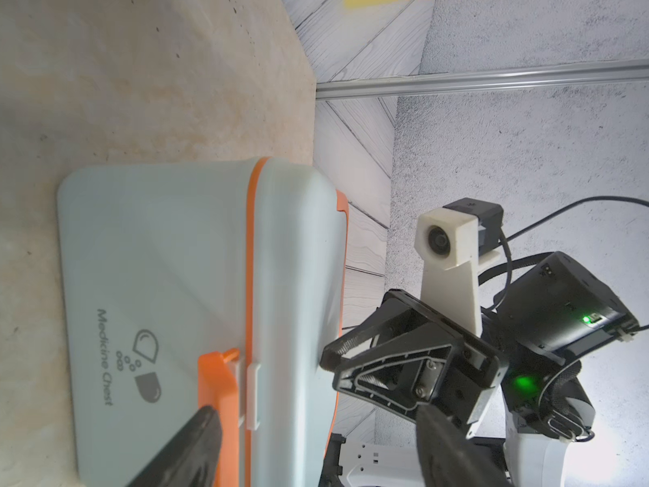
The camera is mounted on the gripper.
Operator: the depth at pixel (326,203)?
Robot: 0.148 m
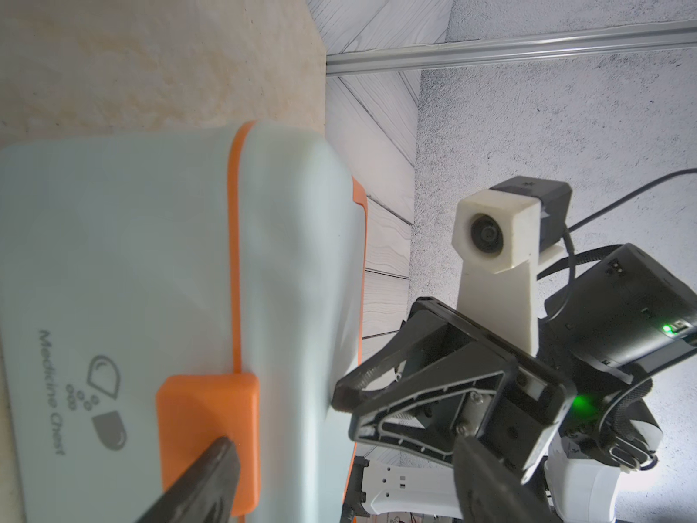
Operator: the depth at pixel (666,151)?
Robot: 0.643 m
